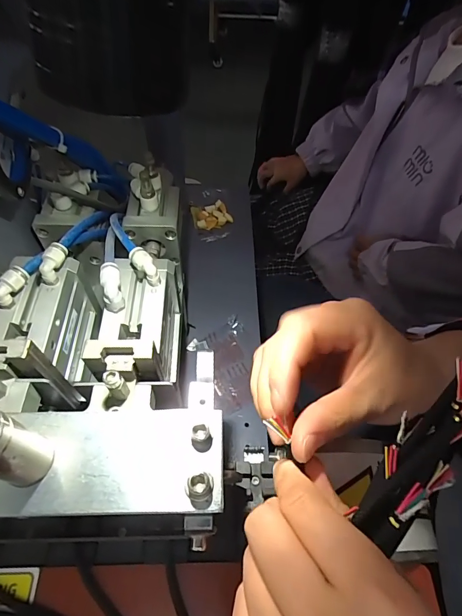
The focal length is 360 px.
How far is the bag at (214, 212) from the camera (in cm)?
52.1
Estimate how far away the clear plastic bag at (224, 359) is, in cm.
39.3
